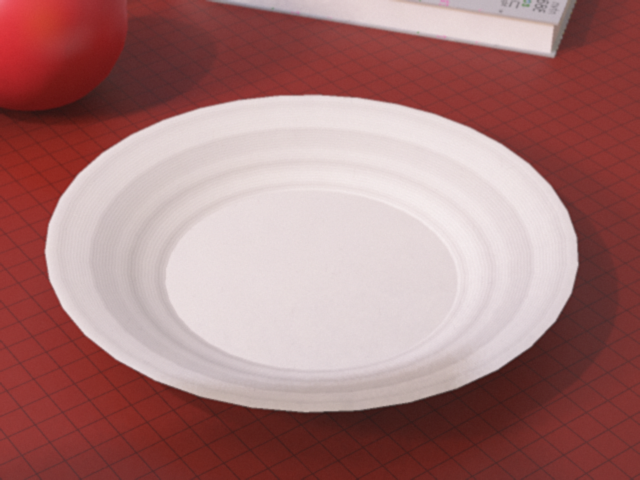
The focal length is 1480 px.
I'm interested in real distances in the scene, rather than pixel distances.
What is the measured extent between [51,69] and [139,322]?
13.0cm

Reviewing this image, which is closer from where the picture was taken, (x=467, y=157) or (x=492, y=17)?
(x=467, y=157)

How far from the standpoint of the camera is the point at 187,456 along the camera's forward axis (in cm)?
42.5

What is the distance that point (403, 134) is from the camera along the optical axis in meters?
0.535

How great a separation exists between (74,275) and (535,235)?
150 mm

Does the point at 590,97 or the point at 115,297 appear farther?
the point at 590,97

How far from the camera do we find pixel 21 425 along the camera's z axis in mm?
434

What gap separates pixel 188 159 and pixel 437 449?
0.154m

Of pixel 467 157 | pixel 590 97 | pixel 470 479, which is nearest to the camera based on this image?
pixel 470 479

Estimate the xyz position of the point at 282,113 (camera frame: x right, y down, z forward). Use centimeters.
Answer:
(-1.4, -4.6, 54.2)

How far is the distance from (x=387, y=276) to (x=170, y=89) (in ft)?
0.491

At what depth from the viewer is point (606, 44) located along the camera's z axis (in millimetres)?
626

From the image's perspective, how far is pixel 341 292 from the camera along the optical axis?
48.1 centimetres

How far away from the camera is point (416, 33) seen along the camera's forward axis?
2.066 feet

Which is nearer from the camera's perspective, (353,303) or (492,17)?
(353,303)

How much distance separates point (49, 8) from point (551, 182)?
7.58 inches

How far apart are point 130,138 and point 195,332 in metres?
0.091

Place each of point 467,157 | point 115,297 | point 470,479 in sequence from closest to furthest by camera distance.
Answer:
point 470,479
point 115,297
point 467,157

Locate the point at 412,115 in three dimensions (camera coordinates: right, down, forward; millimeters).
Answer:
(34, -45, 538)

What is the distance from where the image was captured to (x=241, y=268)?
1.608 ft

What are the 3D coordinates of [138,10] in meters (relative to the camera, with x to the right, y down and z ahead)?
(-0.079, -0.100, 0.644)

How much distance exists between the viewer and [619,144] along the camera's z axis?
1.847 feet

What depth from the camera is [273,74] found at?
23.67 inches
